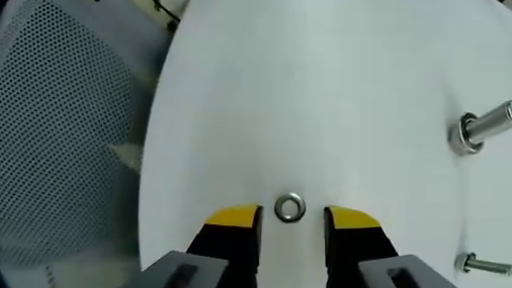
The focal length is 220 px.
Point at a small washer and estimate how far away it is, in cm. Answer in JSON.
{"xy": [288, 218], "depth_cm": 12.1}
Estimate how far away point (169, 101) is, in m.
0.151
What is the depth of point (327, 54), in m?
0.167
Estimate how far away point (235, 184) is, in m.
0.129
